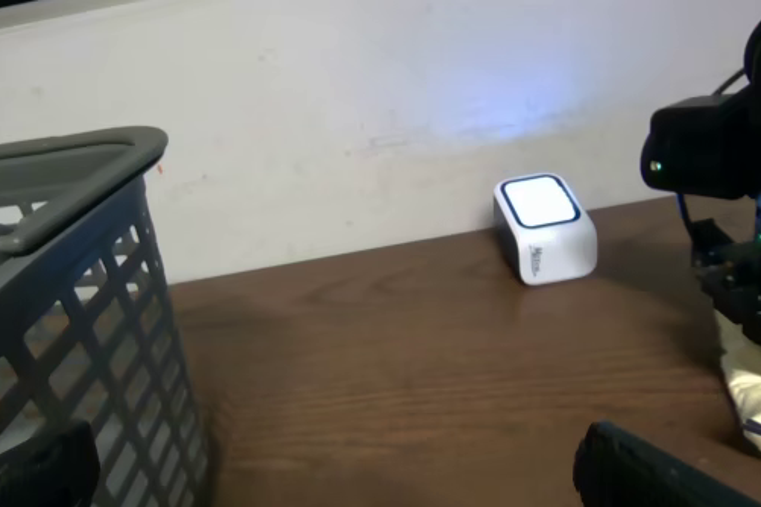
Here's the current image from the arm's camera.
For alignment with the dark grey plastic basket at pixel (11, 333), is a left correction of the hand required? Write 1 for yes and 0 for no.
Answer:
1
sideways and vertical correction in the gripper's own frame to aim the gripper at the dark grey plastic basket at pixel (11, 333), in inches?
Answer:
4.6 in to the left; 1.0 in down.
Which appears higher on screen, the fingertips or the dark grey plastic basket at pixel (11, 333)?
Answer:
The dark grey plastic basket at pixel (11, 333).
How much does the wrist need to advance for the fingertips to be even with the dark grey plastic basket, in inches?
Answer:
3.2 in.
